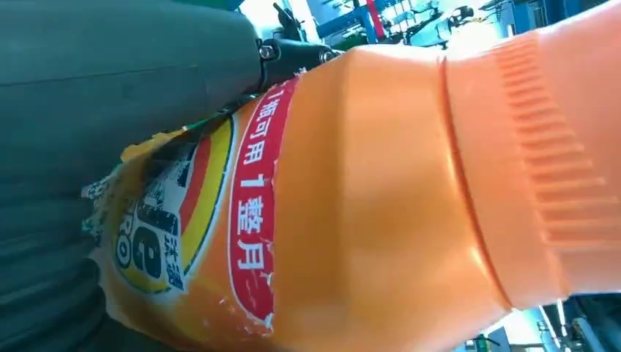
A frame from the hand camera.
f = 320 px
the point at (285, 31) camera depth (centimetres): 79.4
